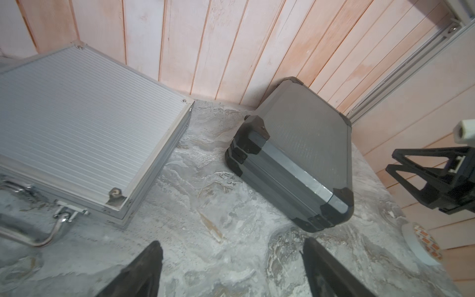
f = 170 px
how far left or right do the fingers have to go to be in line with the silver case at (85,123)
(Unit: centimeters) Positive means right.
-17.7

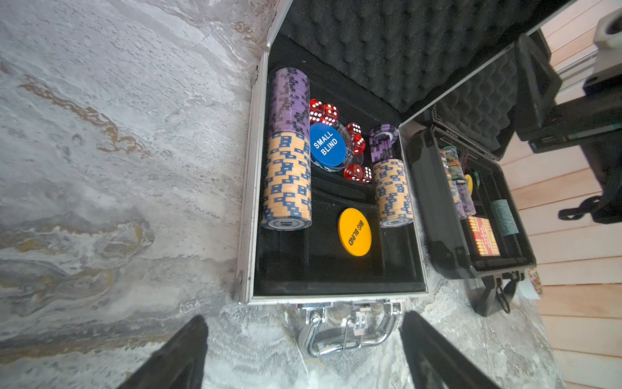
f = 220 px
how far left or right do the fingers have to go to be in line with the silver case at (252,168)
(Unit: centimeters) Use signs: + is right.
-4.1

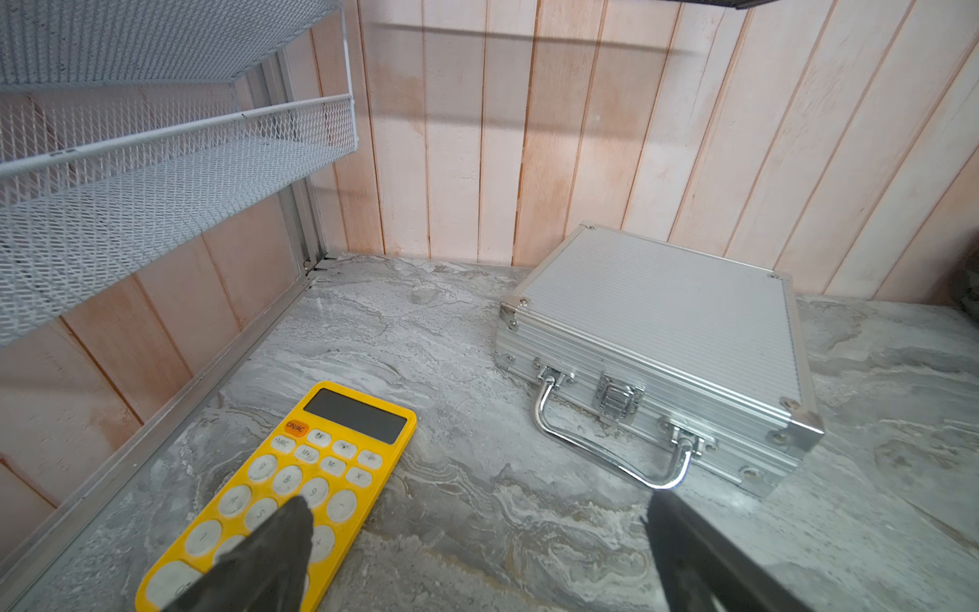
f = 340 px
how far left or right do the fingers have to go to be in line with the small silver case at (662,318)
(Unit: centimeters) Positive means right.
13.9

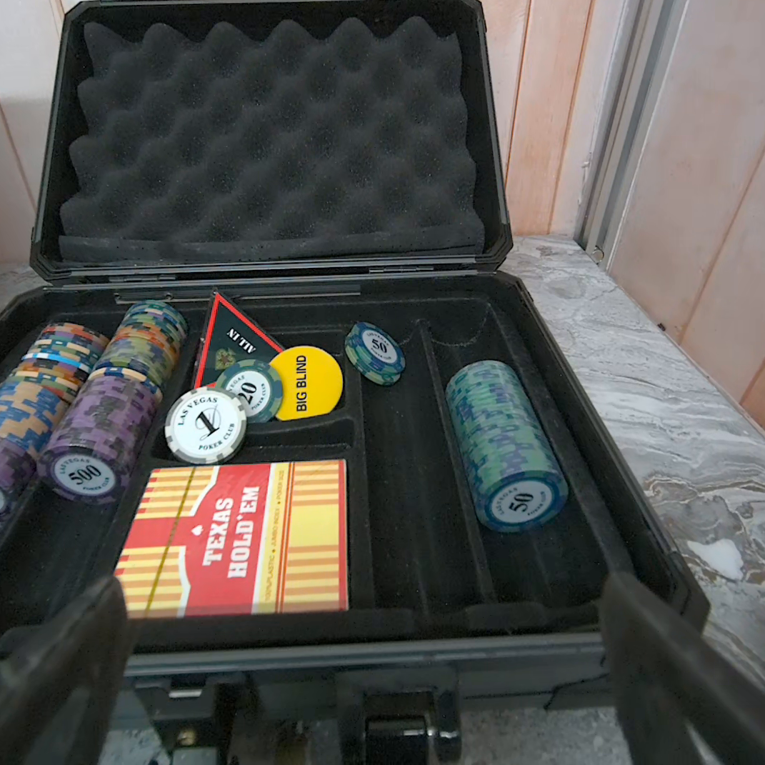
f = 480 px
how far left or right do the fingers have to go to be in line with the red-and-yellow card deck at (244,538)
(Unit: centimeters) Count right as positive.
-5.3

